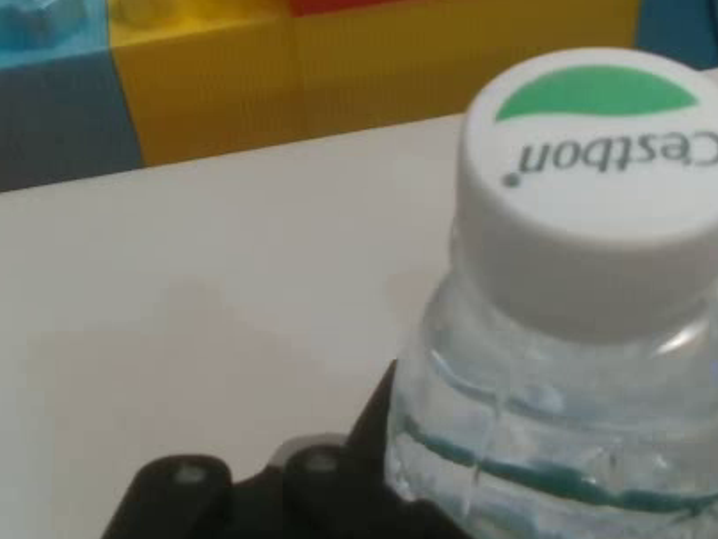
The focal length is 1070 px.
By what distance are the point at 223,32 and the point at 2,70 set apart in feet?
0.586

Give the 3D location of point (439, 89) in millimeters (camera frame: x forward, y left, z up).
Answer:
(954, -72, 161)

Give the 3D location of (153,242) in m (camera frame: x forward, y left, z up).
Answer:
(0.584, 0.112, 0.015)

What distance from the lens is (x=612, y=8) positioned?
0.928 meters

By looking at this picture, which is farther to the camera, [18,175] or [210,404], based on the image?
[18,175]

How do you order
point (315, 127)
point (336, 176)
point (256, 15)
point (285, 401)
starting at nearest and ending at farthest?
point (285, 401), point (336, 176), point (256, 15), point (315, 127)

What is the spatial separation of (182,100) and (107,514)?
0.500 metres

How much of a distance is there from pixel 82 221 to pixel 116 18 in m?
0.342

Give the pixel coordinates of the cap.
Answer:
(605, 184)

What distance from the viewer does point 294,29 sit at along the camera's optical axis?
879mm

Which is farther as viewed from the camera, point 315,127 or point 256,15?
point 315,127

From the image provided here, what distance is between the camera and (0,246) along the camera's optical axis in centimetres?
58.9

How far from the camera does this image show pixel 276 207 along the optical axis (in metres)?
0.596

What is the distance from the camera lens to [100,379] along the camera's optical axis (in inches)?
20.71

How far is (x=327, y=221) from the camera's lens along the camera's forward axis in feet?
1.926

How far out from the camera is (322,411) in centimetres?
50.6

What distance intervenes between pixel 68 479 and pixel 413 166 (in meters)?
0.253

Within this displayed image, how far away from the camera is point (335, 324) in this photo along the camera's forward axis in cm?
54.0
